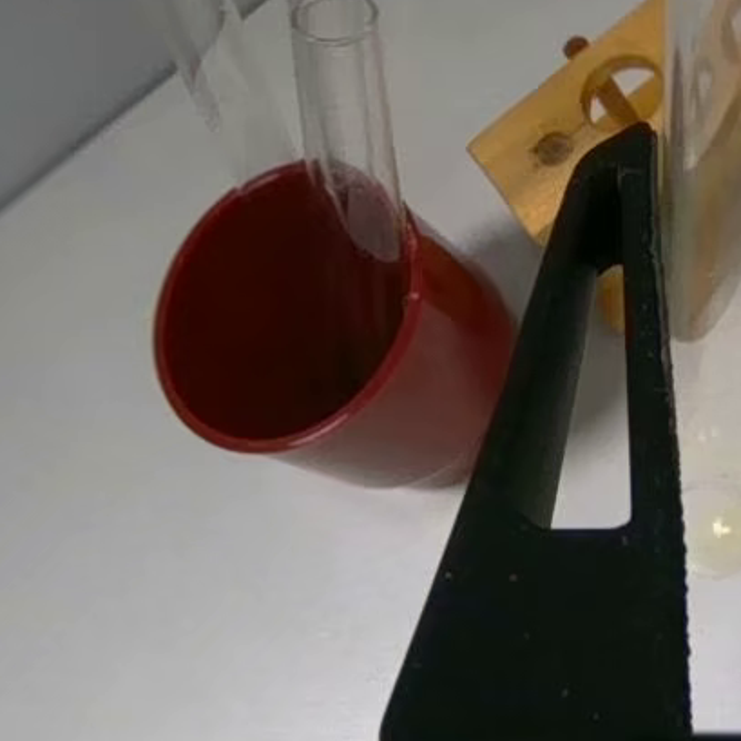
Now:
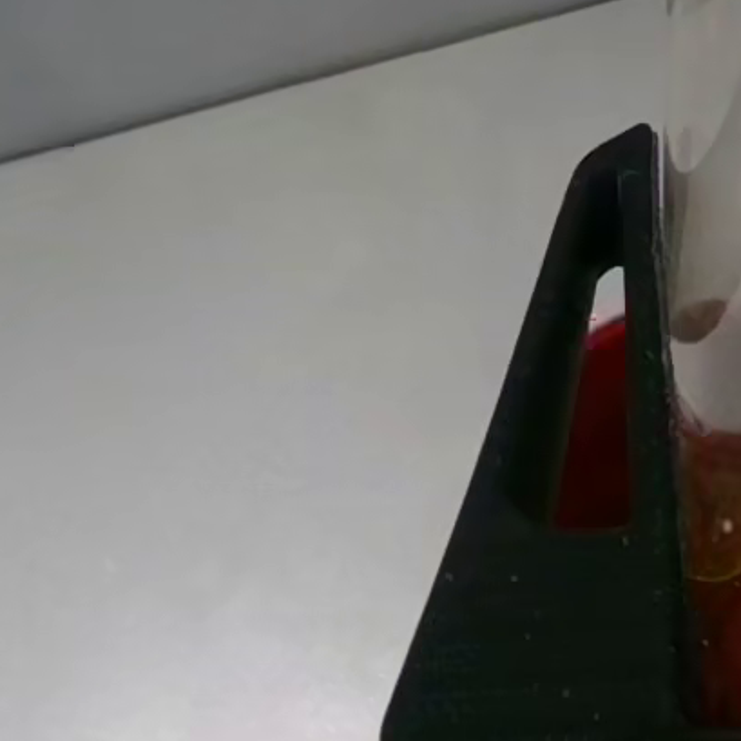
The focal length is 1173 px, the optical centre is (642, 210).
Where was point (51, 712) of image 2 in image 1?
[39, 618]
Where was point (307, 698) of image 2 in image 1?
[191, 543]
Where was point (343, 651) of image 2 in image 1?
[206, 505]
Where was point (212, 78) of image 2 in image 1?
[9, 167]
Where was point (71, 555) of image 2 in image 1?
[21, 518]
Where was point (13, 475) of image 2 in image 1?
out of view
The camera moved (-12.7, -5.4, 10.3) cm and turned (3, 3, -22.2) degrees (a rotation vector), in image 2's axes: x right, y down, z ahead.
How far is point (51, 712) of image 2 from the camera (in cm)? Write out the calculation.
Same point in image 1: (39, 618)
Lens distortion: small
With the camera's turn undone = (39, 618) rotated by (-3, -3, 22.2) degrees = (-177, 416)
Disparity in y = 416 - 712 = -296 px
Pixels from centre = 416 - 210 = 206 px
Depth = (focal length * move down - pixels from centre * move ahead) / disparity = (1173 * (-5.4) - 206 * 10.3) / (-296) = (-6334.2 - 2121.8) / (-296) = -8456 / (-296) = 28.6 cm
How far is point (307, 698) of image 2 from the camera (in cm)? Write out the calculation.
Same point in image 1: (191, 543)
Lens distortion: small
With the camera's turn undone = (191, 543) rotated by (-3, -3, 22.2) degrees = (5, 402)
Disparity in x = 5 - 307 = -302 px
Pixels from centre = 5 - 642 = -637 px
Depth = (focal length * move right - pixels from centre * move ahead) / disparity = (1173 * (-12.7) - (-637) * 10.3) / (-302) = (-14897.1 - (-6561.1)) / (-302) = -8336 / (-302) = 27.6 cm
